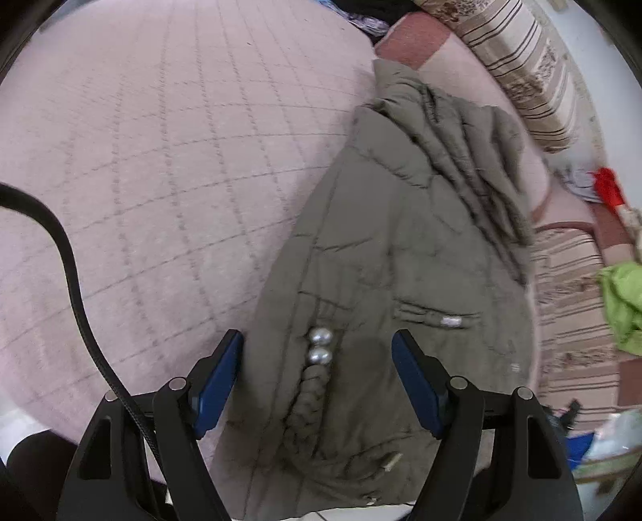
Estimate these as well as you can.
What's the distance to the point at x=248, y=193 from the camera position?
14.1 centimeters.
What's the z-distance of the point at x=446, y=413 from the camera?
6.2 centimeters.
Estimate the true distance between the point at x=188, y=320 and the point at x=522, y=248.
49.6 centimeters.
